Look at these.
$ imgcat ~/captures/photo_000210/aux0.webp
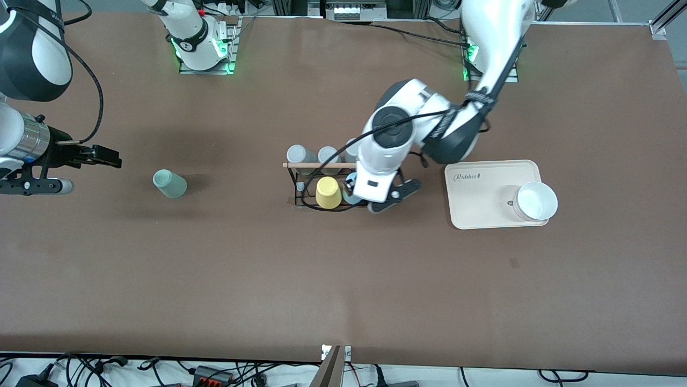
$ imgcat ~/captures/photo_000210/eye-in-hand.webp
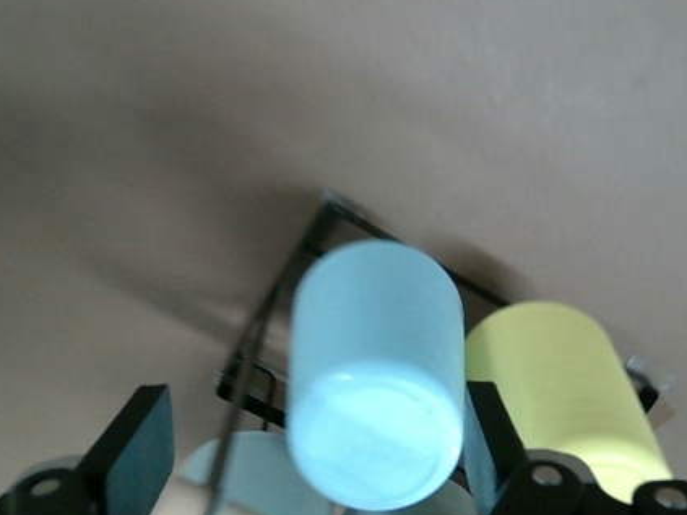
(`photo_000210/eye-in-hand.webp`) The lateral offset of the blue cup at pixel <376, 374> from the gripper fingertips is 1.6cm right.
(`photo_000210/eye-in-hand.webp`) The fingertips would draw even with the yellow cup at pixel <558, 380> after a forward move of 7.4cm.
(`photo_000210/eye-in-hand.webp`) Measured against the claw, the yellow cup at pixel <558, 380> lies right.
